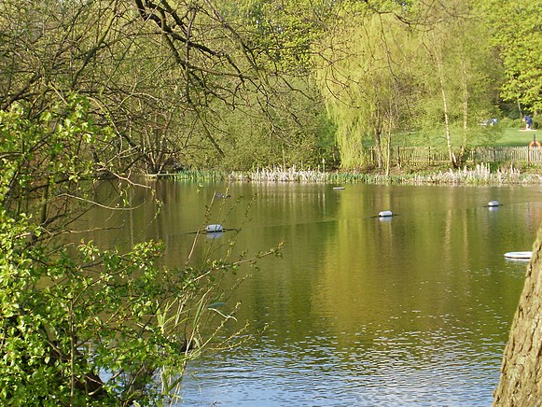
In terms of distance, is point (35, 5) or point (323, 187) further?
point (323, 187)

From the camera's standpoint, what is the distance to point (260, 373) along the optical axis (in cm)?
789

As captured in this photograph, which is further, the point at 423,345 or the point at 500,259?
the point at 500,259

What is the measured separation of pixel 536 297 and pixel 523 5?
3716 cm

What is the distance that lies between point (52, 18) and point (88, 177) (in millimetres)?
1958

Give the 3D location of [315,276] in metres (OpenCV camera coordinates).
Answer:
(0.64, 1.06, 12.69)

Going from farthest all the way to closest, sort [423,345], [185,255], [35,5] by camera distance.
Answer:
[185,255]
[423,345]
[35,5]

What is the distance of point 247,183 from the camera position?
29.8 meters

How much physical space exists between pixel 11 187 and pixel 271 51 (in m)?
2.55

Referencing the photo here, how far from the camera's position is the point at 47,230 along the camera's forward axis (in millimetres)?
4129

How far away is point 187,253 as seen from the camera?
1357cm

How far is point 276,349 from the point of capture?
878cm

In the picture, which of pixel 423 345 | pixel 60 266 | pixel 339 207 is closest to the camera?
pixel 60 266

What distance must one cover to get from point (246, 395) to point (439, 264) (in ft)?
23.0

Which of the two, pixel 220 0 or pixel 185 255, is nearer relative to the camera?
pixel 220 0

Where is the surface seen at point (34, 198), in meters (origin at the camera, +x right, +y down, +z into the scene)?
(-1.43, -0.03, 5.28)

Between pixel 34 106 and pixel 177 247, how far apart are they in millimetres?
10059

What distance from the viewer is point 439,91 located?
1310 inches

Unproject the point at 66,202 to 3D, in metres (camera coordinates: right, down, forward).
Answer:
(-1.07, -0.01, 4.59)

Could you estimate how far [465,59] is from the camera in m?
32.3

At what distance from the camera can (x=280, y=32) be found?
5.77 meters

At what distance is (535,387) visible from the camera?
86.2 inches

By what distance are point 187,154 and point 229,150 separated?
20.6m
